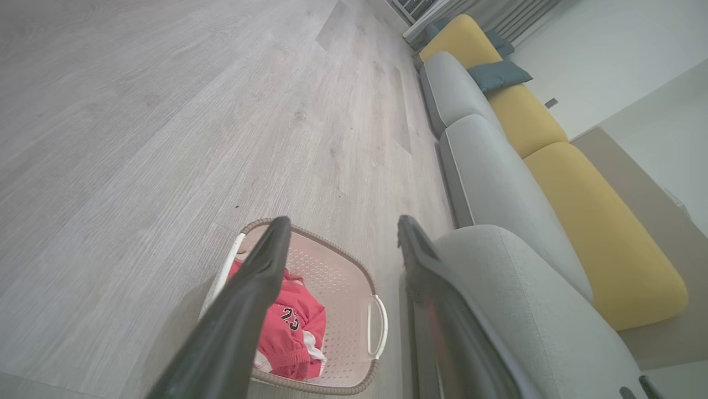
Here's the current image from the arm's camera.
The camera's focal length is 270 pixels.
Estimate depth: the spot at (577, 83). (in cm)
Approx. 244.6 centimeters.

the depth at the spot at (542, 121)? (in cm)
Approx. 208.6 centimeters.

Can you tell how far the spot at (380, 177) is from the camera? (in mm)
Approx. 1151 millimeters.

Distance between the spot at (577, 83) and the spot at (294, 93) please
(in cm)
Approx. 282.5 centimeters.

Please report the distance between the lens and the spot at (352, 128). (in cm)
Approx. 121.5 centimeters.

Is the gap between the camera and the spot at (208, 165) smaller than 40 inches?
Yes.

